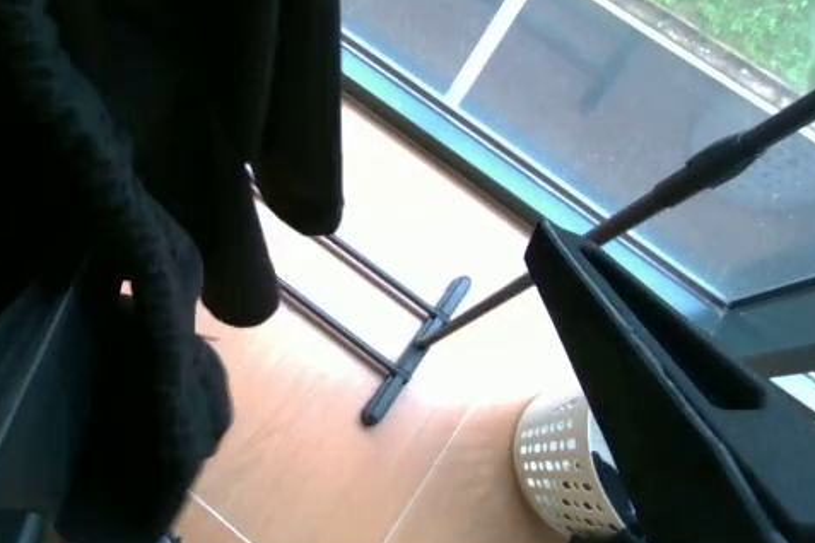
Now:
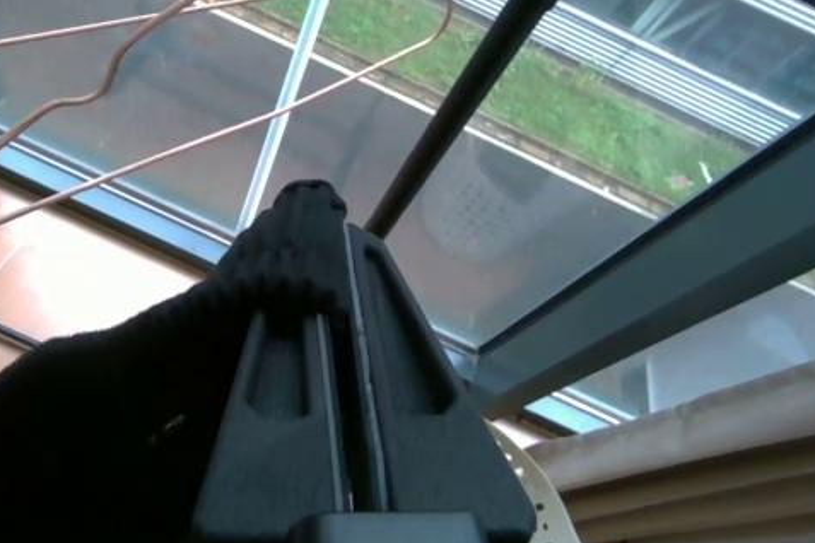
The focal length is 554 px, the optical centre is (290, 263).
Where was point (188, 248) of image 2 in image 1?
[425, 135]
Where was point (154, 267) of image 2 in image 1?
[389, 147]
